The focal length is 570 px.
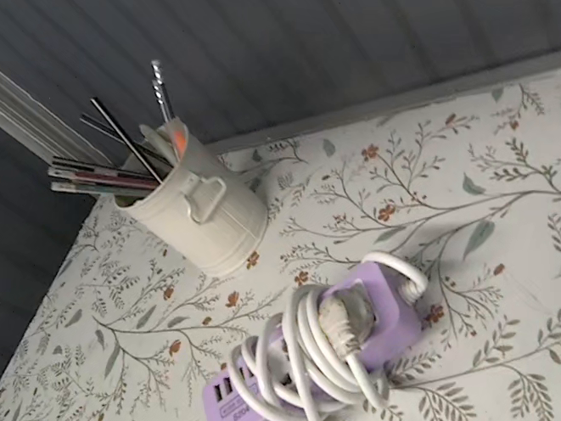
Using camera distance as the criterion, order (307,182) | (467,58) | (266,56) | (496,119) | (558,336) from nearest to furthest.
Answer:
(558,336)
(496,119)
(467,58)
(307,182)
(266,56)

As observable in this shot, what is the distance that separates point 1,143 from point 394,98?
0.596 m

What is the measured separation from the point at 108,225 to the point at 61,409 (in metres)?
0.250

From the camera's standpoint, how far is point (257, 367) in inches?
14.49

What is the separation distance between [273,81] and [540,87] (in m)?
0.290

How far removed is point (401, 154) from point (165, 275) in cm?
29.3

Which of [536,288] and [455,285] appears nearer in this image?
[536,288]

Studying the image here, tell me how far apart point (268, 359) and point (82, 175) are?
9.97 inches

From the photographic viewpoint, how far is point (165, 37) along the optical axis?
639mm

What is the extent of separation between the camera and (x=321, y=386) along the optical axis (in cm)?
34.8

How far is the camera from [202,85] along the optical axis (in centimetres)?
68.4

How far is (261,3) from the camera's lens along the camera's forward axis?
54.6 centimetres

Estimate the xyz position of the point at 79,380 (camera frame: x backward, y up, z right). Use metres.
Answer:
(-0.634, -0.173, -0.216)

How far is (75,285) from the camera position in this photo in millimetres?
762

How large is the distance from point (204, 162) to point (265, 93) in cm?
16.9

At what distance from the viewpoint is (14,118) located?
2.811ft

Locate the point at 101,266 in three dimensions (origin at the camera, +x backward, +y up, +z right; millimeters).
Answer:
(-749, -67, -225)

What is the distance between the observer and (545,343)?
32.0 centimetres

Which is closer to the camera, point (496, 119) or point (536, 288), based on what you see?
point (536, 288)

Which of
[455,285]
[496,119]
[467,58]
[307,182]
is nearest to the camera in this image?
[455,285]

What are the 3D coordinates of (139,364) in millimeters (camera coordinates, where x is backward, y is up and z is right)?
(-576, -143, -138)

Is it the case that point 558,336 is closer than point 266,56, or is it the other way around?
point 558,336

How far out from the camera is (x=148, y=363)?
565 mm
